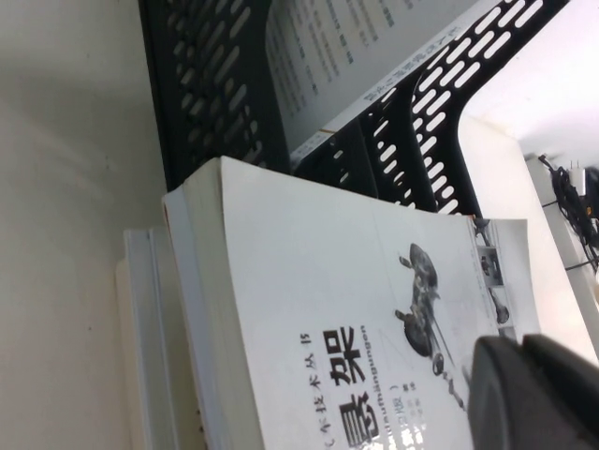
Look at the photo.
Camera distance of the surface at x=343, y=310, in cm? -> Around 23.8 centimetres
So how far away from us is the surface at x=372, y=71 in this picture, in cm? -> Around 28.8 centimetres
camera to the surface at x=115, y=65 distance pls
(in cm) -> Around 37.9 centimetres
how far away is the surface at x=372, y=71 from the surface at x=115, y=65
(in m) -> Around 0.186 metres
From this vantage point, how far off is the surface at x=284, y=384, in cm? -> Around 19.8 centimetres
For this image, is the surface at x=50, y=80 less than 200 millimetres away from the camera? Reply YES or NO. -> NO
